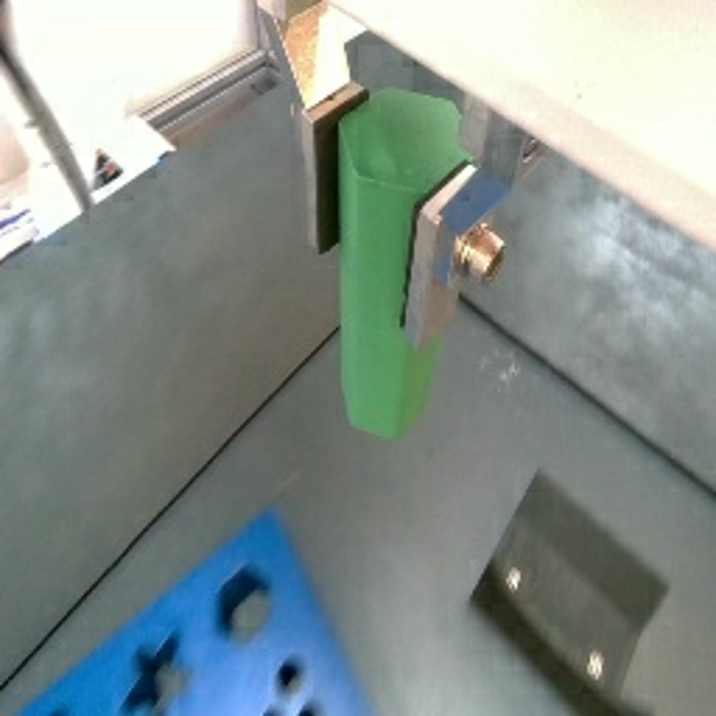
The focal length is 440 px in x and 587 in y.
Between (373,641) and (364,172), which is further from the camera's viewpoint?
(373,641)

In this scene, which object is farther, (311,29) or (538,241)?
(538,241)

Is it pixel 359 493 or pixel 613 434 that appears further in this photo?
pixel 613 434

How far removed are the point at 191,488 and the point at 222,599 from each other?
117 millimetres

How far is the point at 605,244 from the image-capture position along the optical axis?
18.52 inches

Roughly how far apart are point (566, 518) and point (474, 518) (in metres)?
0.08

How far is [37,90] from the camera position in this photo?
425 millimetres

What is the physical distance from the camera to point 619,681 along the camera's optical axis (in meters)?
0.35

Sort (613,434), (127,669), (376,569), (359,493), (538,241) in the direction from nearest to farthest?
1. (127,669)
2. (376,569)
3. (359,493)
4. (613,434)
5. (538,241)

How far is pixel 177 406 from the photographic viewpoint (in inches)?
16.73

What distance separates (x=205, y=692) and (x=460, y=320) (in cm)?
39.7

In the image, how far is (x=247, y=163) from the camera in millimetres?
465

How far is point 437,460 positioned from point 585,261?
235 millimetres

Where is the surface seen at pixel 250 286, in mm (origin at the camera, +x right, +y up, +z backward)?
(-105, 59, -465)

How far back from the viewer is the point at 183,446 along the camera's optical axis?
428 millimetres

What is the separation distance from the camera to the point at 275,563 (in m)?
0.35

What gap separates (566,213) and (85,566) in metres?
0.55

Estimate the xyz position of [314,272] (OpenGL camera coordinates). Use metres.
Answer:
(-0.040, 0.077, -0.508)

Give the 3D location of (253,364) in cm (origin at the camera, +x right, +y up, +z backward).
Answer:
(-10.3, -0.3, -46.9)

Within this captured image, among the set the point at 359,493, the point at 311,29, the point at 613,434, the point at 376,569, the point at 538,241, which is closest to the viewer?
the point at 311,29

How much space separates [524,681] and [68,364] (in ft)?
1.41

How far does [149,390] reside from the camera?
410mm

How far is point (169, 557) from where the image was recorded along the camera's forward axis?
0.40 m
